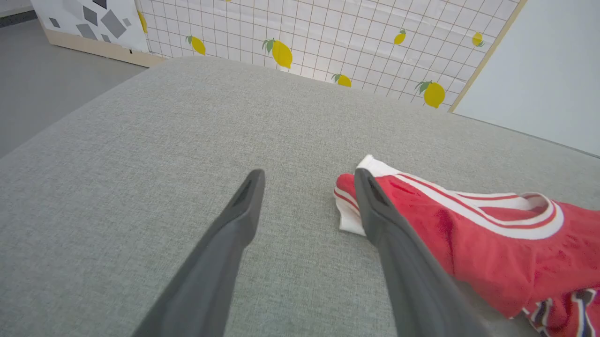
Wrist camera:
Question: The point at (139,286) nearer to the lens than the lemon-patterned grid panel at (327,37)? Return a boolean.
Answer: true

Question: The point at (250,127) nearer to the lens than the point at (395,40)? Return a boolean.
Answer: true

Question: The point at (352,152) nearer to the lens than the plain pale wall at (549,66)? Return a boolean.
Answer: true

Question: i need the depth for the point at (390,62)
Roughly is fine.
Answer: It's roughly 31 in from the lens.

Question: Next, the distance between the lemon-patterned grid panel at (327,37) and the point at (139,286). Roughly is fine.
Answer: 33 in or so.

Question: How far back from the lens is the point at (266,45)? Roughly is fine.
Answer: Roughly 33 in from the viewpoint.

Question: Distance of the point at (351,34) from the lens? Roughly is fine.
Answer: 30 in from the camera.

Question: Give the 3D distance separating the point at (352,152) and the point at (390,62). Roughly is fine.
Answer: ~27 in

